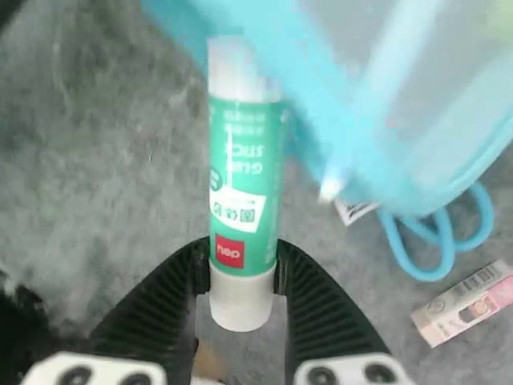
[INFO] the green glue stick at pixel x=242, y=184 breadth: 2 cm.
